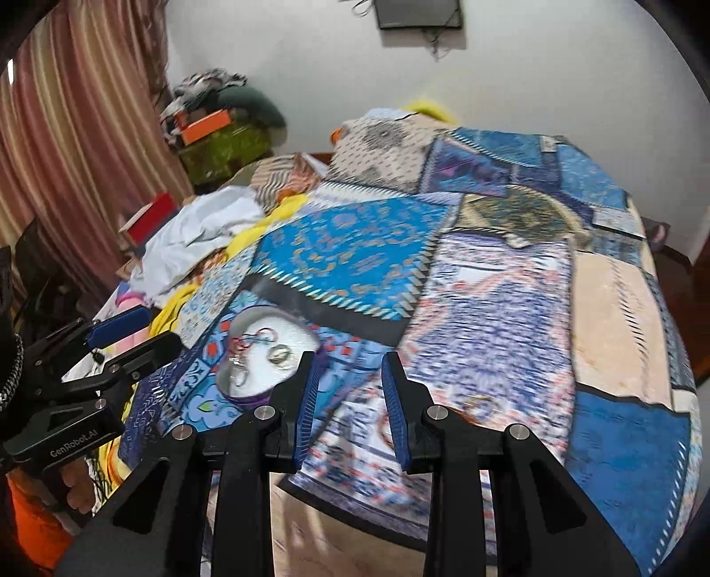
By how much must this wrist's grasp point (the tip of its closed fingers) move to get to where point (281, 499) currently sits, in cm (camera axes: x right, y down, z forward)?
(-4.0, 8.8, 0.0)

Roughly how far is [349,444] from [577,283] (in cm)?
26.3

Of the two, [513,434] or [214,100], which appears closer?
[513,434]

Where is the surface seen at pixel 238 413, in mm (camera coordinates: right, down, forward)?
(-97, 108, 218)

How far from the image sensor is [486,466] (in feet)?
0.200

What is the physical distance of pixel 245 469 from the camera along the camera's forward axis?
5.4cm

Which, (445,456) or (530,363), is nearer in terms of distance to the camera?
(445,456)

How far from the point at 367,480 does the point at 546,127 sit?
155.2 cm

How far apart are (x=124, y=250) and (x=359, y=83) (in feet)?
5.541

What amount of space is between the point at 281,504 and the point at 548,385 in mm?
198

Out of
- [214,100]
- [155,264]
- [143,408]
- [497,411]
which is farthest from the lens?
[214,100]

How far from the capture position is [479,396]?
162 millimetres

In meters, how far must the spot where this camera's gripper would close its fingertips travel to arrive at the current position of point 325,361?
0.111

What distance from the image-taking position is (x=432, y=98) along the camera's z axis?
3.514 ft

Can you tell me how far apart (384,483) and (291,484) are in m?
0.057

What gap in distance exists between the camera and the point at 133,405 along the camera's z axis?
26.1 centimetres

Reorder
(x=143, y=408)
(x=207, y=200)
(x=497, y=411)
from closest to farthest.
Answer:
(x=497, y=411) → (x=143, y=408) → (x=207, y=200)

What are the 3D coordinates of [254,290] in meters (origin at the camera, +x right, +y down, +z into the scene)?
(-0.108, -0.003, 0.312)

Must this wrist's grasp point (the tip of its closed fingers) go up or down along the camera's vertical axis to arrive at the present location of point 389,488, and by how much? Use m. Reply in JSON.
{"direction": "down", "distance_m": 0.078}

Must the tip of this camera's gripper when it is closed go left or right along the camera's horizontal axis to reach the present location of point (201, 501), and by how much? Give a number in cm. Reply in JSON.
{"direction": "left", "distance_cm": 3.9}

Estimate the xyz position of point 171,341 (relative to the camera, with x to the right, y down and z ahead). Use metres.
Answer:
(-0.106, 0.029, 0.140)

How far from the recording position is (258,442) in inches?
2.54

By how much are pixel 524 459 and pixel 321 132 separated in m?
1.762

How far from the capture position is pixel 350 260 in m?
0.325

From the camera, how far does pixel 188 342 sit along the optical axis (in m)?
0.328

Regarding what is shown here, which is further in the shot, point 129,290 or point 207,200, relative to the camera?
point 207,200

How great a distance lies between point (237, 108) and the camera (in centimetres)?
121.2
